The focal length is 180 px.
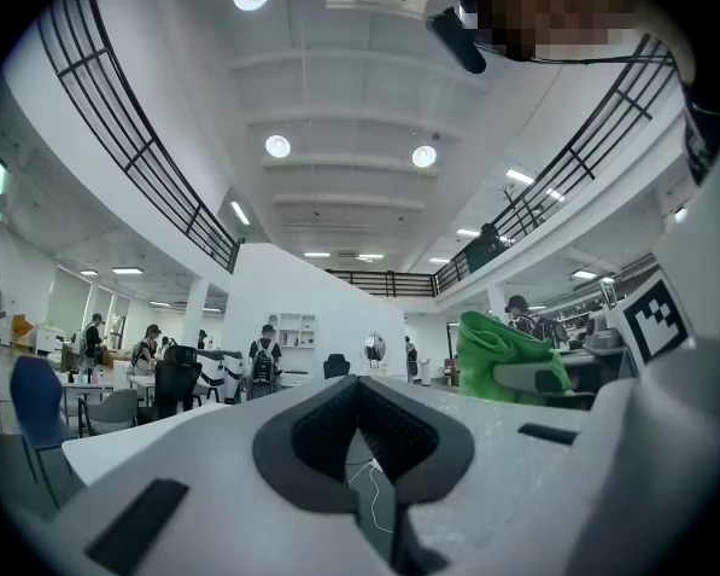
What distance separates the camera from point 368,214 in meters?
6.21

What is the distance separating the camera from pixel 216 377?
196.1 cm

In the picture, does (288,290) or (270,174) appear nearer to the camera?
(288,290)

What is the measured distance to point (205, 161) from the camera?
2371 mm

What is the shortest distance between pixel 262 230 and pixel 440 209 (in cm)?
561.8

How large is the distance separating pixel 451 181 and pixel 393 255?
4.45m

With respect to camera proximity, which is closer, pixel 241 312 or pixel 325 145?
pixel 241 312

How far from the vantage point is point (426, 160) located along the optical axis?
315.1 cm

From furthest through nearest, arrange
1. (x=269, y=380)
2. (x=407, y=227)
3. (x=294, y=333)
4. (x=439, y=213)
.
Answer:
(x=407, y=227) → (x=439, y=213) → (x=294, y=333) → (x=269, y=380)

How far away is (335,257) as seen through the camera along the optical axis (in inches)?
328.38

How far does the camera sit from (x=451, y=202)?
4.72 metres

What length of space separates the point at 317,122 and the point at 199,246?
3.73m

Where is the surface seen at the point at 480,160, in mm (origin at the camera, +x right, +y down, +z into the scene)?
(2931, -3066, 3384)

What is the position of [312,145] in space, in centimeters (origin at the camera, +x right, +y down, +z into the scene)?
(-116.8, -363.9, 382.8)

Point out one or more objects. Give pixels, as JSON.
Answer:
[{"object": "green cloth", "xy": [502, 356]}]

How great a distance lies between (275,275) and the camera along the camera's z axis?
359.2cm

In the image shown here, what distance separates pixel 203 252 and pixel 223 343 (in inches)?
70.44

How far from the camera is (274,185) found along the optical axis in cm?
479.4
